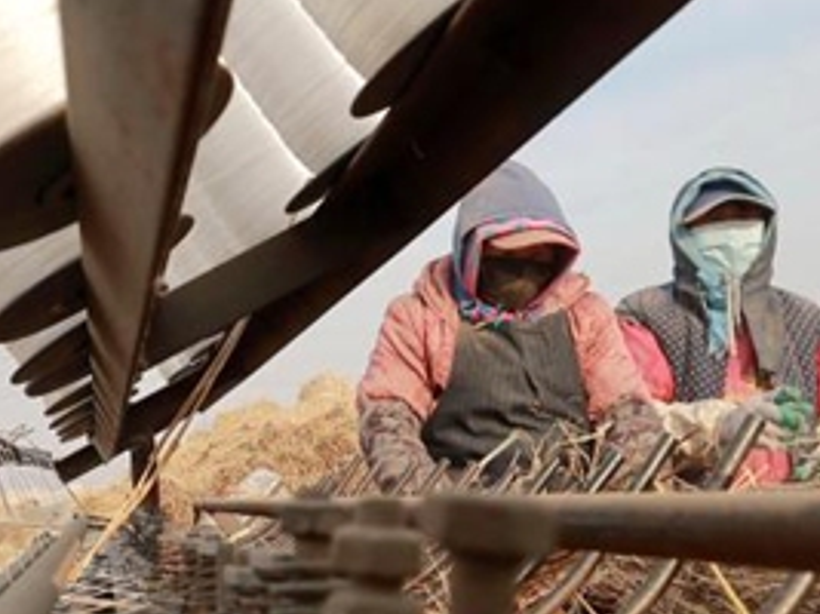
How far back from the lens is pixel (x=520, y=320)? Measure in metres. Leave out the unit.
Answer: 2.682
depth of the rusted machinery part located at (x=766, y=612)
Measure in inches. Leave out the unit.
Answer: 38.2
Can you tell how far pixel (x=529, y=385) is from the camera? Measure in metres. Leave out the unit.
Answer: 2.635
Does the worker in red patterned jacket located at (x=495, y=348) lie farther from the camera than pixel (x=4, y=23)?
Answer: Yes
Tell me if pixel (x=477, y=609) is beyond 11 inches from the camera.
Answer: Yes
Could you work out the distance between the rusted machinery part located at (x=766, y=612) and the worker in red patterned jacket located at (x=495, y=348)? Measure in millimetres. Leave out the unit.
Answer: 1712
